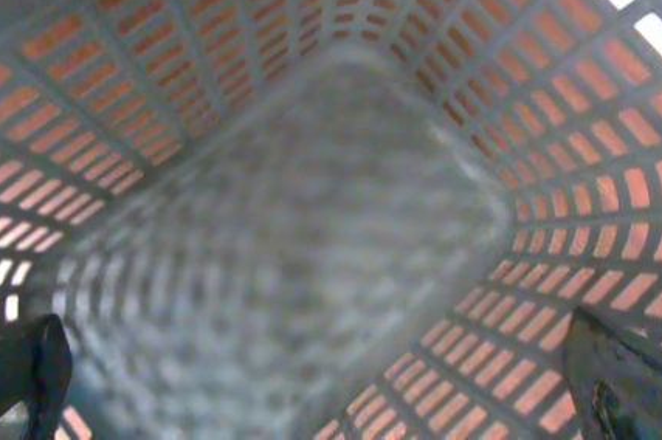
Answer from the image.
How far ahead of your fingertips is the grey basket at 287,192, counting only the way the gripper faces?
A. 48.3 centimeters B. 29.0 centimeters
B
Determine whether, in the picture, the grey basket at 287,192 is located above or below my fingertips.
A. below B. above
B
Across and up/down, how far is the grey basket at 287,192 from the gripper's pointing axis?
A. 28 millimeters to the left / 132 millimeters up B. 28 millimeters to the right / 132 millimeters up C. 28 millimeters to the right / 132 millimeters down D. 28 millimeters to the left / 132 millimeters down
D
